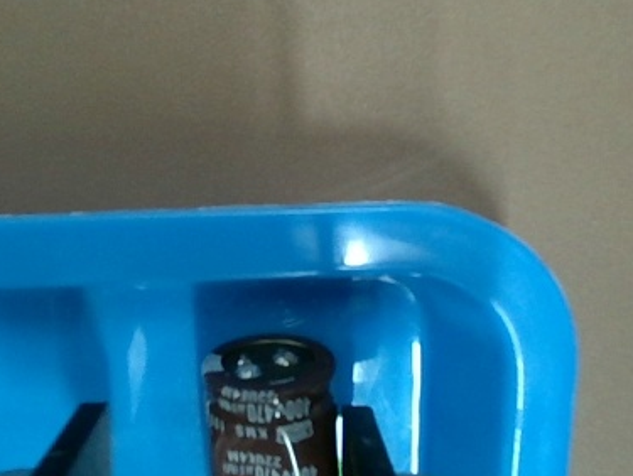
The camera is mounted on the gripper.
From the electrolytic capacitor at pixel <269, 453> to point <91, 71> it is 9.3 centimeters.
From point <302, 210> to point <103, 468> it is 8.4 centimeters.
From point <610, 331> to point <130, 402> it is 12.3 centimeters.
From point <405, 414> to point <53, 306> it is 9.2 centimeters.
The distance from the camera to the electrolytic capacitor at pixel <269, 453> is 13.9 centimeters.
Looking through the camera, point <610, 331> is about 17.3 centimeters away.
